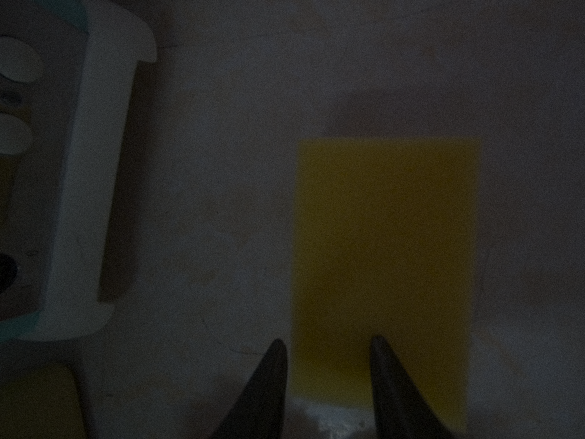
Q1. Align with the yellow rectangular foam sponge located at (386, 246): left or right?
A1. The side of the gripper that the yellow rectangular foam sponge located at (386, 246) is on is the right.

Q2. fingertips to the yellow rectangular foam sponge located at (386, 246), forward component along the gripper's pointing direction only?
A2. Ignoring sideways offset, the yellow rectangular foam sponge located at (386, 246) is ahead of the fingertips along the gripper's pointing direction by 2.7 centimetres.

